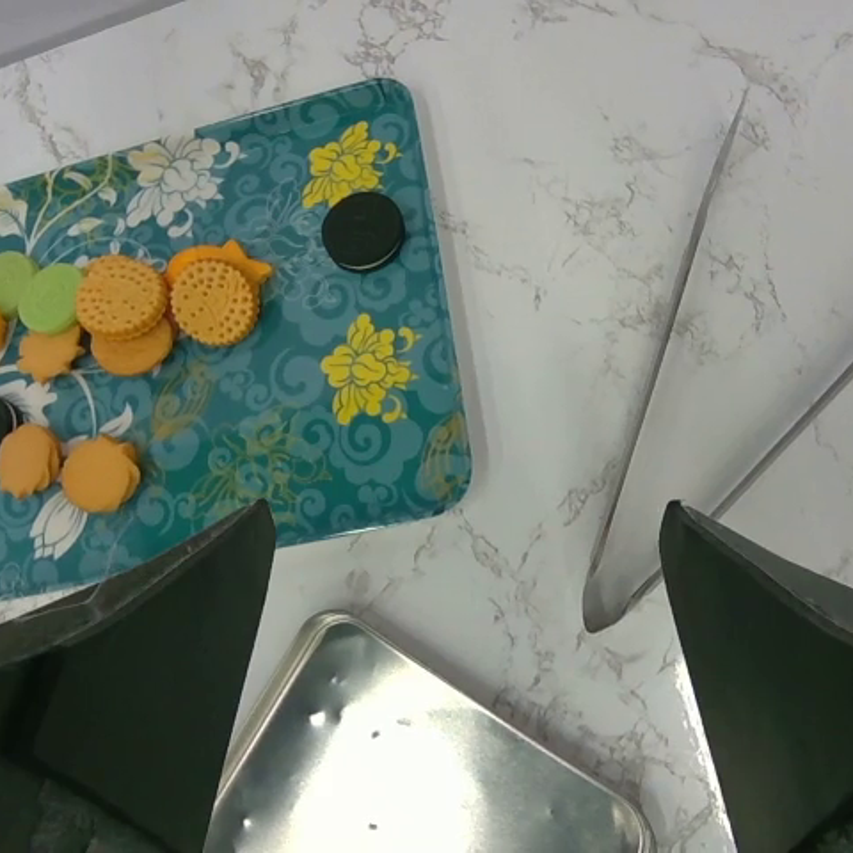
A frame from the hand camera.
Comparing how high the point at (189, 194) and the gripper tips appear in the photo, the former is higher.
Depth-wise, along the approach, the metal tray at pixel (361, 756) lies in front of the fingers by 1.3 cm.
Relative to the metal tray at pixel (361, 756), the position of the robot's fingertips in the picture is higher.
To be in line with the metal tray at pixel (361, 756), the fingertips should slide 4.9 cm left.
